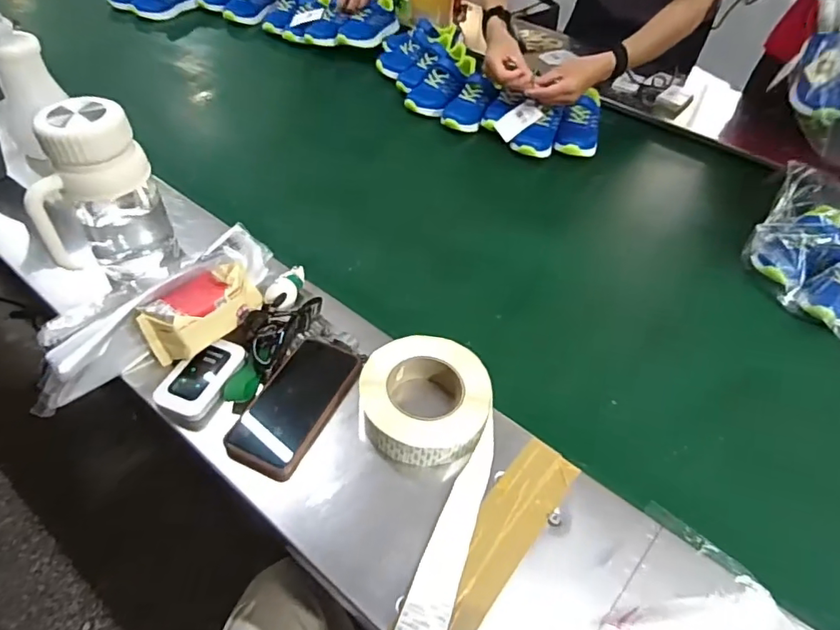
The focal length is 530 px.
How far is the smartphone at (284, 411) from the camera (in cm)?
57.3
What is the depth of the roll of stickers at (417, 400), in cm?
56.8
